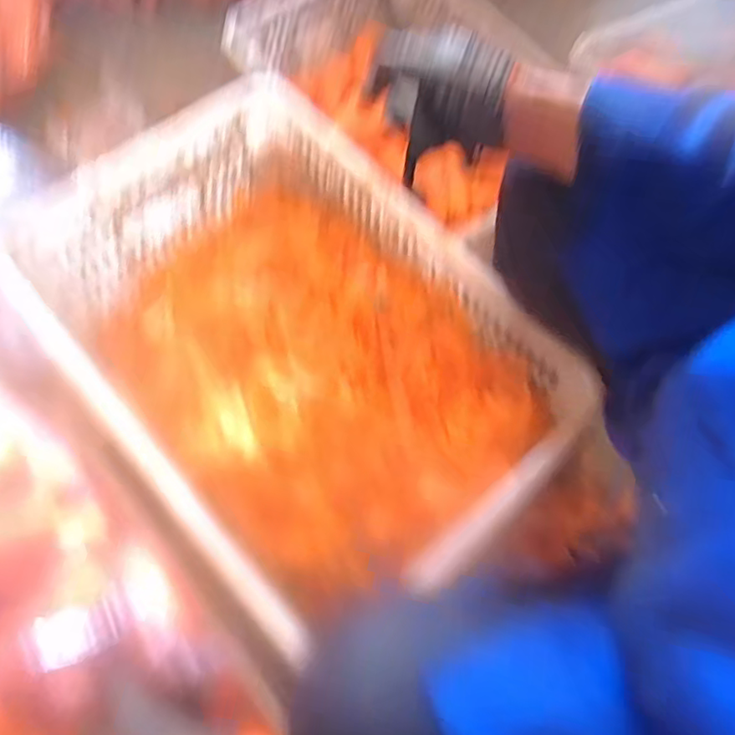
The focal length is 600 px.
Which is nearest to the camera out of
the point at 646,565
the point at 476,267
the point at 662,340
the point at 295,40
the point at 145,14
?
the point at 646,565

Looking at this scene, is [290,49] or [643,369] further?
[290,49]

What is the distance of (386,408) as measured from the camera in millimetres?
706

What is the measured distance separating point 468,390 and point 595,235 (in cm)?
27.5

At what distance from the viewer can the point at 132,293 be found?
0.844 metres

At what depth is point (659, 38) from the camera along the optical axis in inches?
36.46

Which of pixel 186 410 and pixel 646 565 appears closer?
pixel 646 565

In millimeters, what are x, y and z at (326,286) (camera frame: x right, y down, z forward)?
(-53, -106, 782)

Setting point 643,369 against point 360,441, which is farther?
point 360,441

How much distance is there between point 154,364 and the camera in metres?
0.733

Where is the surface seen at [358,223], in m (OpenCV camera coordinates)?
(-0.012, -0.191, 0.795)

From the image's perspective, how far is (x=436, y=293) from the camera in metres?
0.736

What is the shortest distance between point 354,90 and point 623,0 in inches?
35.17

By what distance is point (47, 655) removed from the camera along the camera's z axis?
479mm

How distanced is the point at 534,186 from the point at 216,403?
423 millimetres

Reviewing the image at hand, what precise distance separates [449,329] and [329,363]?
0.499ft

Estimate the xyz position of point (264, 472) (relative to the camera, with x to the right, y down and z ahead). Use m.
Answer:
(-0.116, 0.118, 0.682)

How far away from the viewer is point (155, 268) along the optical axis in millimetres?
848

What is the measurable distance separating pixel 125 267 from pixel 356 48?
51.8 centimetres

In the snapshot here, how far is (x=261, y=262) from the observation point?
2.656ft

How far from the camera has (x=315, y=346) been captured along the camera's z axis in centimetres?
73.9

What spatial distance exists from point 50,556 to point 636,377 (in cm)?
52.4

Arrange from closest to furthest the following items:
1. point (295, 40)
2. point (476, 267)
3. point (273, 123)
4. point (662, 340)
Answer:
point (662, 340) < point (476, 267) < point (273, 123) < point (295, 40)
